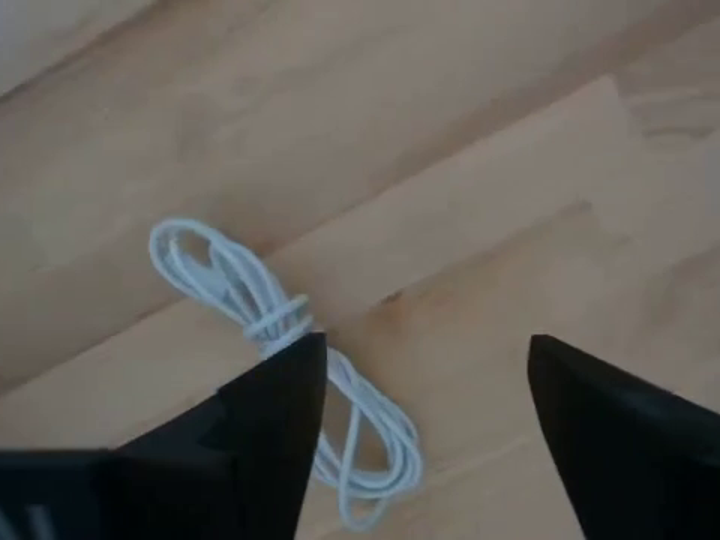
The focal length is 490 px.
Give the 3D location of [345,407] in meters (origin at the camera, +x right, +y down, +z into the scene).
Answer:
(-0.007, 0.069, 0.243)

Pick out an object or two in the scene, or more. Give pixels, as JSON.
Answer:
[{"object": "white cable", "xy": [284, 338]}]

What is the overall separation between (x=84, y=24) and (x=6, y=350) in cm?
17.2

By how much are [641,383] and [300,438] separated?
5.8cm

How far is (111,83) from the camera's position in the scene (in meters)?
0.253

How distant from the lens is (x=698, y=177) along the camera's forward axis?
8.62 inches

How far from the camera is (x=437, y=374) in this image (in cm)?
23.9

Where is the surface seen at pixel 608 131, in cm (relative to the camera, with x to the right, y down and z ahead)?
(11.8, -6.6, 22.3)

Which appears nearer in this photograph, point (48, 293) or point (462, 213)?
point (462, 213)

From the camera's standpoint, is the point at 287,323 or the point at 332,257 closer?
the point at 287,323

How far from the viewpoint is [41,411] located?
0.263m

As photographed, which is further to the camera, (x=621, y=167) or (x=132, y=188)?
(x=132, y=188)

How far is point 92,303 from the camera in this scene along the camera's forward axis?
258 millimetres

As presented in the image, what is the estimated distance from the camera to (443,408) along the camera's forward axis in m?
0.240

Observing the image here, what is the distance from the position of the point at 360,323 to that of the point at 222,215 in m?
0.088

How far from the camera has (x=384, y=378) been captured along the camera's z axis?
24.3cm

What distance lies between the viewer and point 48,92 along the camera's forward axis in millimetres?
256

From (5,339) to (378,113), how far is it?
22.6cm
